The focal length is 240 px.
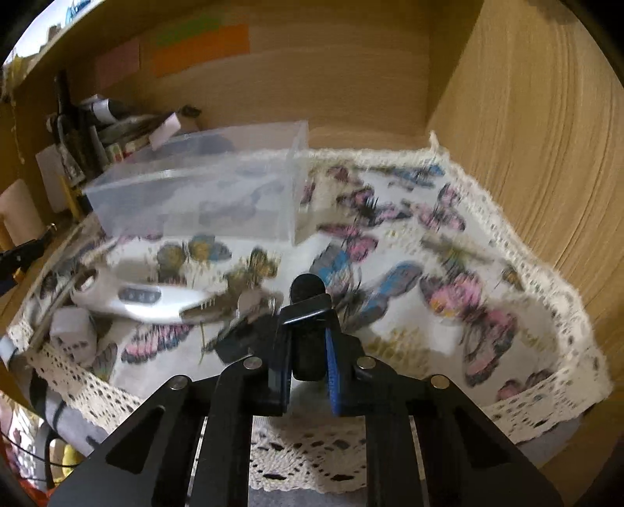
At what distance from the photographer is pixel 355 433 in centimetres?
9.3

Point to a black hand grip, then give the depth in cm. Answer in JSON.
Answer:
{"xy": [308, 328], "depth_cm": 10.2}

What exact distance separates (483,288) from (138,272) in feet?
0.989

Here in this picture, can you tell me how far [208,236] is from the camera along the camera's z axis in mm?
218

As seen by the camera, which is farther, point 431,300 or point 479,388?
point 431,300

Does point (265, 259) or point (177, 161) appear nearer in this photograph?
point (265, 259)

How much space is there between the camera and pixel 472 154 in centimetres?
23.0

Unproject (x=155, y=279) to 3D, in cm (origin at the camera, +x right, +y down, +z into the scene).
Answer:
(-13.5, 1.8, 18.4)

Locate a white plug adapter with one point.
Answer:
(74,332)

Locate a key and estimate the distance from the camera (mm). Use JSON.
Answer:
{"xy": [242, 308], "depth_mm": 155}

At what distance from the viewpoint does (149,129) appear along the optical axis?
0.322 m

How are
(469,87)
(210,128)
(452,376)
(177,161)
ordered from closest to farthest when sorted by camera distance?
1. (452,376)
2. (469,87)
3. (177,161)
4. (210,128)

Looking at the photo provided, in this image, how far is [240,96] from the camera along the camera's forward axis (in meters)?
0.354

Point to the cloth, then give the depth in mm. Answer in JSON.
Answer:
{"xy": [449, 296], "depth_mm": 146}

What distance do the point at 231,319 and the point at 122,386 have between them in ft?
0.314

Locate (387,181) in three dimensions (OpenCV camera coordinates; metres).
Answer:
(0.110, -0.104, 0.300)

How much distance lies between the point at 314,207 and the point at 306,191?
4.1 centimetres

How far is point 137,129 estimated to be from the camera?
0.974ft

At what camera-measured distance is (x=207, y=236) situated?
0.718 ft

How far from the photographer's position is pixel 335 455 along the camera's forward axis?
0.282 feet

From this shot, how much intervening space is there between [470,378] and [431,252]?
0.323 ft
